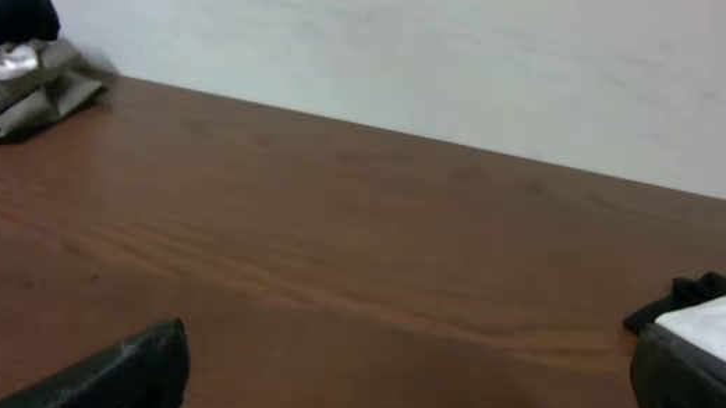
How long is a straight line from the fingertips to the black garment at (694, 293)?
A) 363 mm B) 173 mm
A
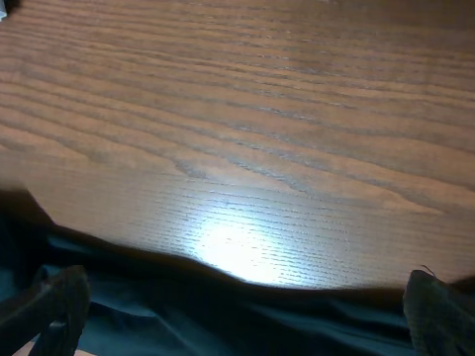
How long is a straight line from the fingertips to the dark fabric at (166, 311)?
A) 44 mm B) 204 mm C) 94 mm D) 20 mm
B
